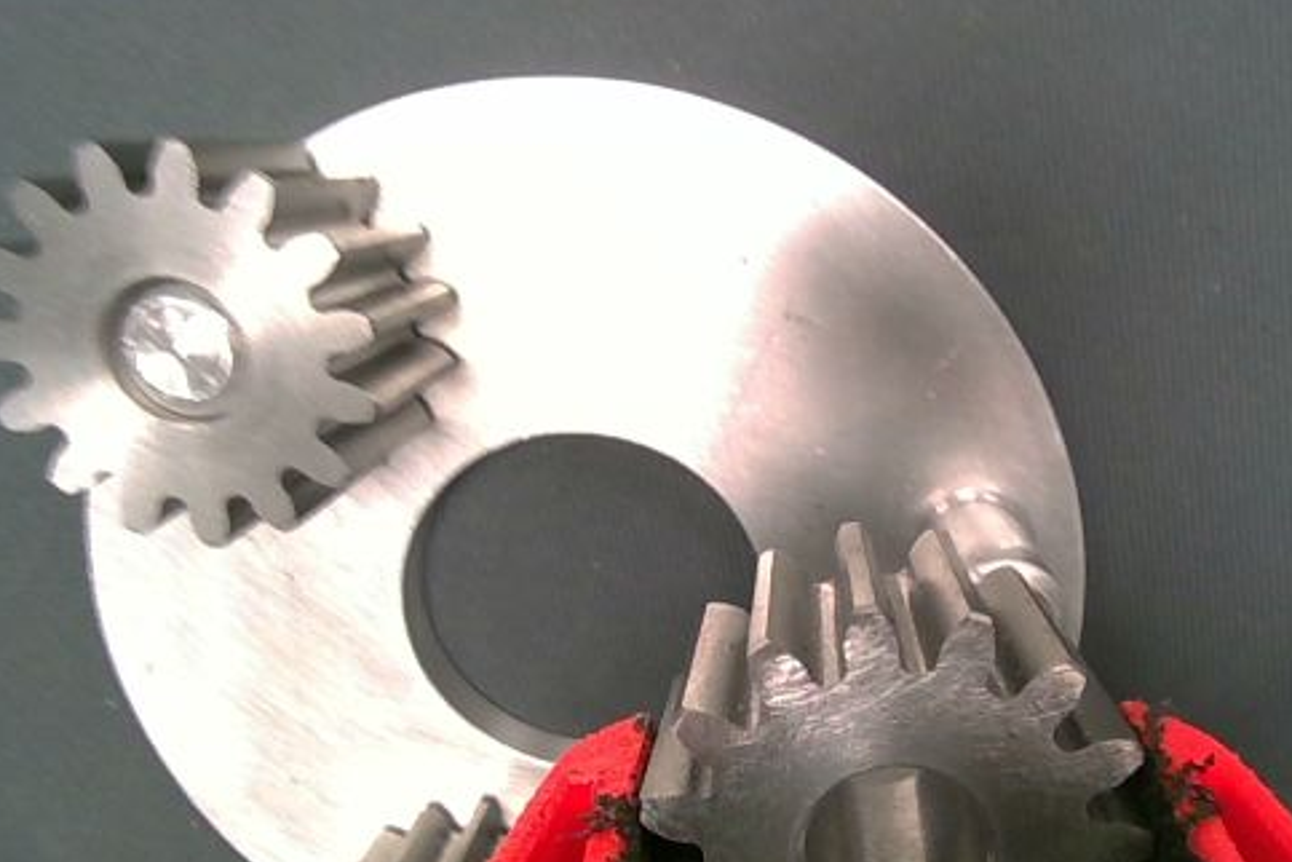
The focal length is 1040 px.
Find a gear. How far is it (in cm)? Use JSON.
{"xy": [226, 354], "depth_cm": 10.4}
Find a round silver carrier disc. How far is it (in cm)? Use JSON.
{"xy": [683, 285], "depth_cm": 12.7}
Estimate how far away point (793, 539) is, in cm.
13.8
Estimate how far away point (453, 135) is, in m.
0.122
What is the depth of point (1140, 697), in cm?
15.3
